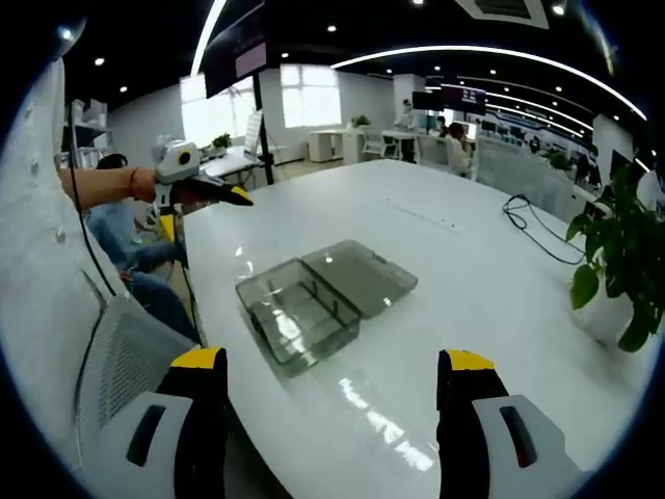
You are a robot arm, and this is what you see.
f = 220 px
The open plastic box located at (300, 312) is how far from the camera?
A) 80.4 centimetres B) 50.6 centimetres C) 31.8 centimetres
C

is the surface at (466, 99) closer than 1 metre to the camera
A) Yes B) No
B

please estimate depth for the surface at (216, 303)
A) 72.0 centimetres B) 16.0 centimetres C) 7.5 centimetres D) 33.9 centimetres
D

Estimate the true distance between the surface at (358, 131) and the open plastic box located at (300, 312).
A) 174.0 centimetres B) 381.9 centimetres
B

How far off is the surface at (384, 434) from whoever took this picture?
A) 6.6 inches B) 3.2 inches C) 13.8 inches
A

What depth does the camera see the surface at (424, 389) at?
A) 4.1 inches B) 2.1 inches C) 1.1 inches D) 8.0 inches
D

